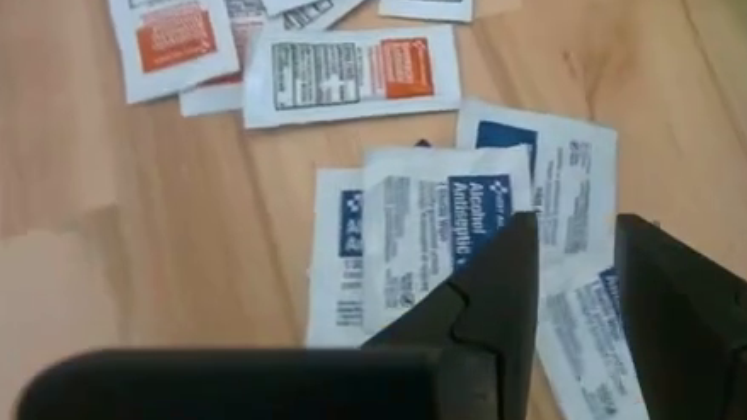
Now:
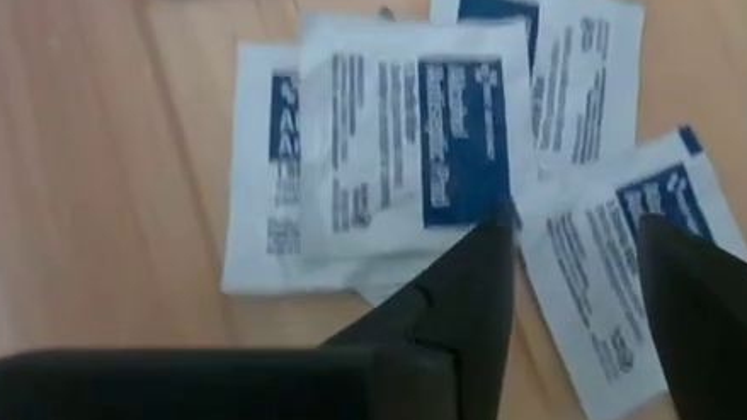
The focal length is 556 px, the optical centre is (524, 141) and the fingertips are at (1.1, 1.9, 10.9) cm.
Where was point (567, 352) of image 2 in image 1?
[563, 402]
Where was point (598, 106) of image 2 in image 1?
[583, 208]
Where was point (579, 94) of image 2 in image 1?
[569, 200]
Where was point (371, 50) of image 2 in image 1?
[414, 171]
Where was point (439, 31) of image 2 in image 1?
[463, 154]
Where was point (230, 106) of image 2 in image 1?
[310, 215]
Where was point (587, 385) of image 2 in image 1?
out of view
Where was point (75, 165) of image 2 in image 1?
[197, 260]
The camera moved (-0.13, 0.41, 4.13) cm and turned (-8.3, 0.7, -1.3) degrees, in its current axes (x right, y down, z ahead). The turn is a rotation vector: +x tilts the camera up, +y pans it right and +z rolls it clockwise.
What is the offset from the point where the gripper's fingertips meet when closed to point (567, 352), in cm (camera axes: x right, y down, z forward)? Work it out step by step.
In image 1: (563, 402)
Lens distortion: small
Corrected for the turn = (563, 402) rotated by (8.3, -0.7, 1.3) degrees = (550, 310)
Disparity in y = 310 - 352 = -42 px
Pixels from centre = 310 - 141 = 169 px
Depth = (focal length * move down - pixels from centre * move ahead) / disparity = (556 * 0.41 - 169 * 4.13) / (-42) = (227.96 - 697.97) / (-42) = -470.01 / (-42) = 11.2 cm
Right of the camera = (x - centre x) * depth / focal length = (567 - 524) * 11.2 / 556 = 0.9 cm
Down from the camera = (y - centre y) * depth / focal length = (352 - 141) * 11.2 / 556 = 4.3 cm
Offset = (right, down, depth) - fingertips = (0.9, 4.3, 11.2) - (1.1, 1.9, 10.9) = (-0.2, 2.4, 0.3) cm
Between the fingers? no
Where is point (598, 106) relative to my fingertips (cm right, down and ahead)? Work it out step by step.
In image 1: (583, 208)
Lens distortion: small
Corrected for the turn = (583, 208) rotated by (8.3, -0.7, 1.3) degrees = (575, 128)
Disparity in x = 575 - 598 = -23 px
Pixels from centre = 575 - 524 = 51 px
Depth = (focal length * move right - pixels from centre * move ahead) / disparity = (556 * (-0.13) - 51 * 4.13) / (-23) = (-72.28 - 210.63) / (-23) = -282.91 / (-23) = 12.3 cm
Right of the camera = (x - centre x) * depth / focal length = (598 - 524) * 12.3 / 556 = 1.6 cm
Down from the camera = (y - centre y) * depth / focal length = (106 - 141) * 12.3 / 556 = -0.8 cm
Offset = (right, down, depth) - fingertips = (1.6, -0.8, 12.3) - (1.1, 1.9, 10.9) = (0.5, -2.7, 1.4) cm
Between the fingers? no
